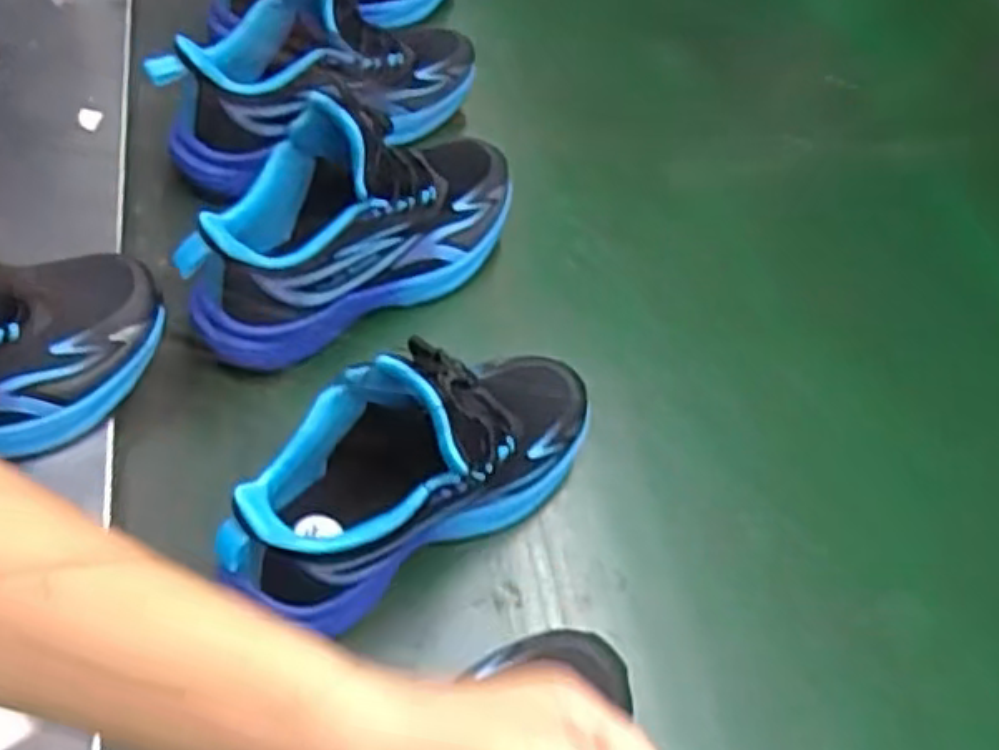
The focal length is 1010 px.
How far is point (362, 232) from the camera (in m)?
0.589
